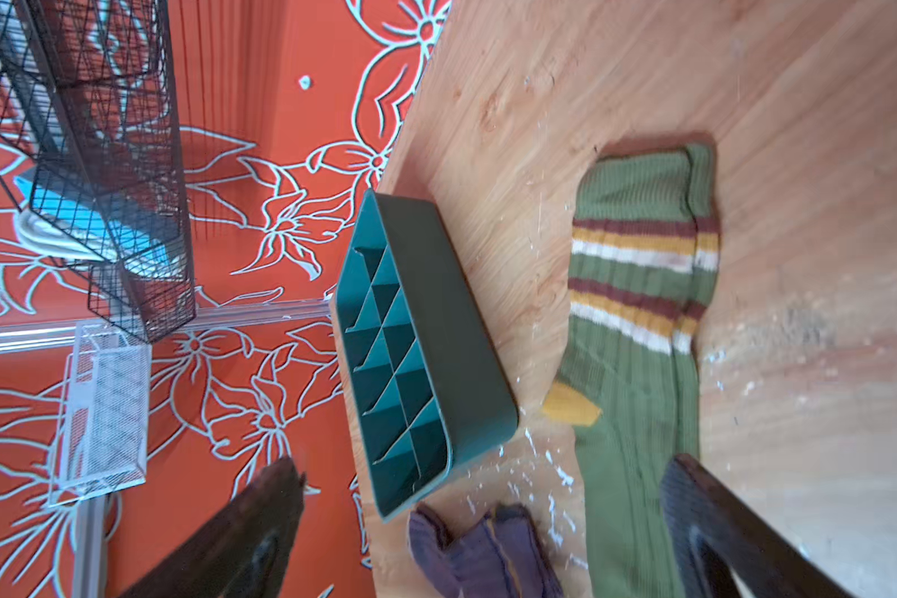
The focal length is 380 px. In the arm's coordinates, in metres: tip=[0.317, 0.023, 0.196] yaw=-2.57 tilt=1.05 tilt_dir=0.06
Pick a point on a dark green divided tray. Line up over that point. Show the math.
Dark green divided tray: pixel (442, 342)
Going straight down, the gripper lands at: (771, 356)
Error right in the image ≈ -0.242 m
Error up in the image ≈ -0.033 m (as if seen from straight overhead; perspective puts the point's pixel above the landing spot)
Image right, in the arm's axes = (cos(yaw), sin(yaw)) = (cos(-2.57), sin(-2.57)) = (-0.841, -0.541)
Image up, in the arm's axes = (-sin(yaw), cos(yaw)) = (0.541, -0.841)
Move = error right × image right + error up × image up = -0.242 × (-0.841, -0.541) + (-0.033) × (0.541, -0.841) = (0.186, 0.159) m
Goal = tip + move = (0.317, 0.023) + (0.186, 0.159) = (0.503, 0.182) m
Length of the move = √(0.186² + 0.159²) = 0.245 m
Already lined up (within 0.02 m)? 0.245 ≥ 0.02, so no
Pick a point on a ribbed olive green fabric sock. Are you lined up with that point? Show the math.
Ribbed olive green fabric sock: pixel (633, 227)
Going straight down, the gripper lands at: (771, 356)
Error right in the image ≈ -0.078 m
Error up in the image ≈ 0.064 m
Image right, in the arm's axes = (cos(yaw), sin(yaw)) = (cos(-2.57), sin(-2.57)) = (-0.841, -0.541)
Image up, in the arm's axes = (-sin(yaw), cos(yaw)) = (0.541, -0.841)
Move = error right × image right + error up × image up = -0.078 × (-0.841, -0.541) + 0.064 × (0.541, -0.841) = (0.100, -0.012) m
Goal = tip + move = (0.317, 0.023) + (0.100, -0.012) = (0.417, 0.011) m
Length of the move = √(0.100² + (-0.012)²) = 0.101 m
Lined up (within 0.02 m)? 0.101 ≥ 0.02, so no
